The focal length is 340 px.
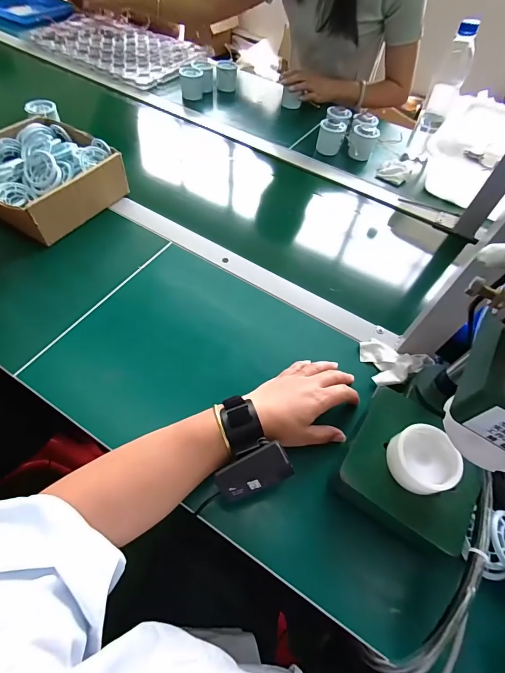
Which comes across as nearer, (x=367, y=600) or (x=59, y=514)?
(x=59, y=514)

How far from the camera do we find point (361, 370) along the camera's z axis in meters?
0.457

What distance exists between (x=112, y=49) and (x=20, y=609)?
1.271 metres

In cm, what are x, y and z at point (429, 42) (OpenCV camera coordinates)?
(61.0, -101.2, 115.5)

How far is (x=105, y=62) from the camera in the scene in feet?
2.953

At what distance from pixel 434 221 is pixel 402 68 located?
53.1 centimetres

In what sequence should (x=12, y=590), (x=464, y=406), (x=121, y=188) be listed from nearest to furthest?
(x=464, y=406) → (x=12, y=590) → (x=121, y=188)

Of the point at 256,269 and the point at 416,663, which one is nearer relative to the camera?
the point at 416,663

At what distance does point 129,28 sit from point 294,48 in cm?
56.0

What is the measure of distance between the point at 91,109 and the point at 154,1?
34.88 inches

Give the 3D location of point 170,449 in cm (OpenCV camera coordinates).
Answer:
(-7.9, 10.9, 32.3)

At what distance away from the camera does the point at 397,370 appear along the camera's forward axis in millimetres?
439

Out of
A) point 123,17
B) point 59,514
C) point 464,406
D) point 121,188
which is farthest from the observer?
point 123,17

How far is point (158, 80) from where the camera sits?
866mm

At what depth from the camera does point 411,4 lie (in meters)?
0.788

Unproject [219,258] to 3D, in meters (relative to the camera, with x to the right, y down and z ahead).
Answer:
(-0.053, -0.127, 0.542)

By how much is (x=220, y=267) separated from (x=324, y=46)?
2.488 ft

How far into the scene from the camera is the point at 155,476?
0.312 meters

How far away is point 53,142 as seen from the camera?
0.577 m

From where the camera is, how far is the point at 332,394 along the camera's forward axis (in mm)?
376

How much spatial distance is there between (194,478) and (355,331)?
0.307m

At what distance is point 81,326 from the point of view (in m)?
0.449
